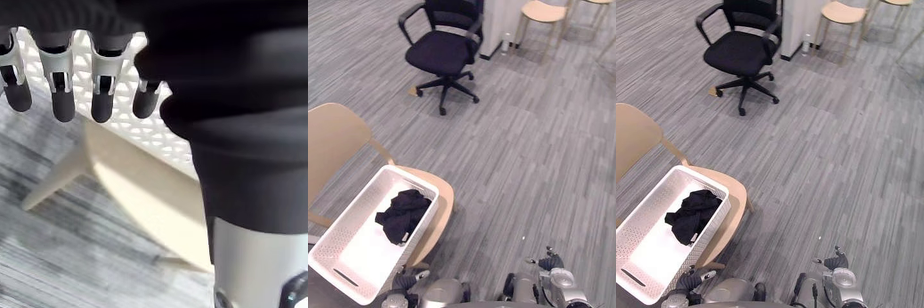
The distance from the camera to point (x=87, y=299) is 53.8 cm.
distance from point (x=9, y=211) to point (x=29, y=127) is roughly 18.7 cm
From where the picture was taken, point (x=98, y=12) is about 7.0 cm away.
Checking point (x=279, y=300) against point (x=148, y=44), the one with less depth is point (x=148, y=44).
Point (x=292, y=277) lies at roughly 8.2 cm from the camera.
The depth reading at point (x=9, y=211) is 51.0 cm.
